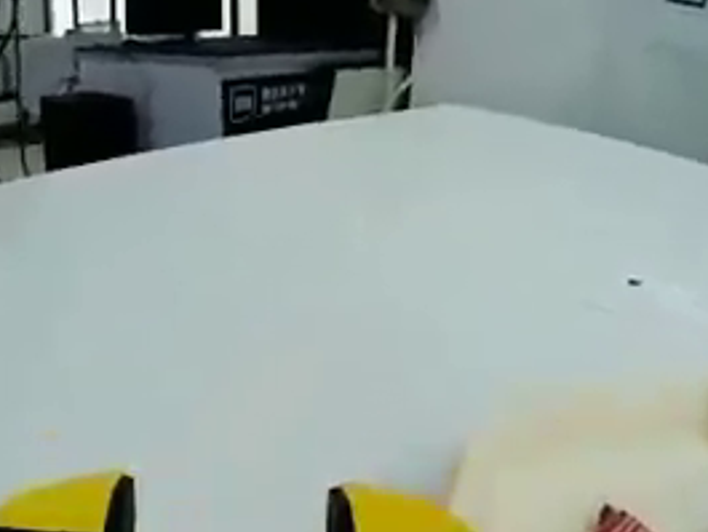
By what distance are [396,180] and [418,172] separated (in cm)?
3.9

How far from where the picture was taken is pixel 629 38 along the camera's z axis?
6.963 ft

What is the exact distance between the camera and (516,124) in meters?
0.921

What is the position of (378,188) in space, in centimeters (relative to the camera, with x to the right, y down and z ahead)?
(2.3, -6.9, 50.8)

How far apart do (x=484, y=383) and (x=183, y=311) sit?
0.155 metres

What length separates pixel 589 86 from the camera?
2.277 metres

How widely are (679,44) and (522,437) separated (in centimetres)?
248.7

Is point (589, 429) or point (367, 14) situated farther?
point (367, 14)

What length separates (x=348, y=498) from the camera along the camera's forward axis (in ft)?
0.355

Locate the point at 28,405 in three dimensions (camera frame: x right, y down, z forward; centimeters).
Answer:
(-13.0, 6.0, 19.8)

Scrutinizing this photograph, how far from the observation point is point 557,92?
7.708ft

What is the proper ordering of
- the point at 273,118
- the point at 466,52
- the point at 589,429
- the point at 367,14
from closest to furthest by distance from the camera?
the point at 589,429, the point at 273,118, the point at 466,52, the point at 367,14

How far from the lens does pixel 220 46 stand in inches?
95.47

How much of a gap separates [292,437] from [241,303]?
10.9 centimetres

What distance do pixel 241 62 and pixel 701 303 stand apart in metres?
2.000

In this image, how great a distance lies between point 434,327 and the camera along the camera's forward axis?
0.957 ft

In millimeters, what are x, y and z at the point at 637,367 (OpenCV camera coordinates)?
(151, 53, 266)

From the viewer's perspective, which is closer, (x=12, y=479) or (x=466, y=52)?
(x=12, y=479)

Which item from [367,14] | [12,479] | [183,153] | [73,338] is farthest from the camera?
[367,14]

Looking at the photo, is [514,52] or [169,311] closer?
[169,311]

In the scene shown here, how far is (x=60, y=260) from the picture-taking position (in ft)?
1.050

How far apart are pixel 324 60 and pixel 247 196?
2036 millimetres

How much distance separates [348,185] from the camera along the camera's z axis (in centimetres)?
50.9
